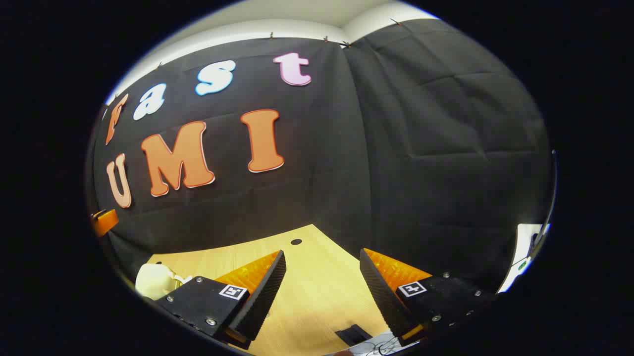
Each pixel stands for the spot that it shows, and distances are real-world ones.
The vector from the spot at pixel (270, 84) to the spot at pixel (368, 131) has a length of 50.4 centimeters.
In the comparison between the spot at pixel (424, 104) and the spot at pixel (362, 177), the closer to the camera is the spot at pixel (424, 104).
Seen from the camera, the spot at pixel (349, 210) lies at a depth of 76.4 centimeters.
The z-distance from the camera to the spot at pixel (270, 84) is 55.8 centimeters.
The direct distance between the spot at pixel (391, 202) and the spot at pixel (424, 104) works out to 48.1 centimeters.
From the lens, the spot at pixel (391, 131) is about 55.9 centimeters away.
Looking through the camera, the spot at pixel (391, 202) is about 63.7 centimeters away.
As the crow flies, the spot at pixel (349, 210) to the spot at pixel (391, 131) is 46.1 centimeters.
